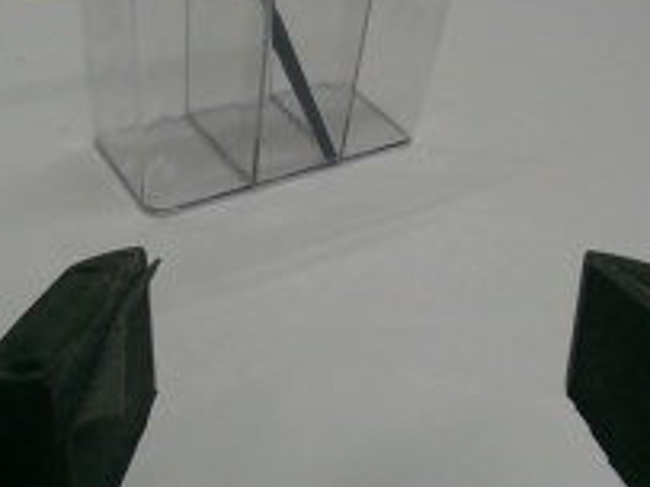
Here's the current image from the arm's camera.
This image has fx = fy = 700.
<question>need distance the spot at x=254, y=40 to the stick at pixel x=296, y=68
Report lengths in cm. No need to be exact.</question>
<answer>The Euclidean distance from the spot at x=254, y=40 to the stick at pixel x=296, y=68 measures 2 centimetres.</answer>
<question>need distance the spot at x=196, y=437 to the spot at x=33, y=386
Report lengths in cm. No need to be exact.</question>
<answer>The Euclidean distance from the spot at x=196, y=437 to the spot at x=33, y=386 measures 12 centimetres.</answer>
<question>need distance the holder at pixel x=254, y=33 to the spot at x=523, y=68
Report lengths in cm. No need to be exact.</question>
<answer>The Euclidean distance from the holder at pixel x=254, y=33 to the spot at x=523, y=68 measures 22 centimetres.</answer>
